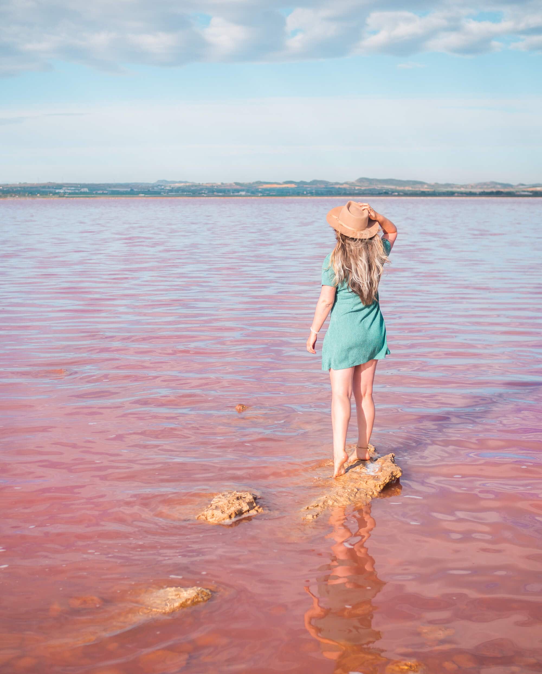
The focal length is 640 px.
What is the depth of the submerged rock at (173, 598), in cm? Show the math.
Edge pixels: (146, 608), (209, 589)
Physical size ≈ 33.4 cm
Size in pixels = √((209 − 146)² + (608 − 589)²) = 66 px
Distance from the camera = focal length × physical size ÷ size in pixels = 640 × 33.4 ÷ 66 = 323.9 cm
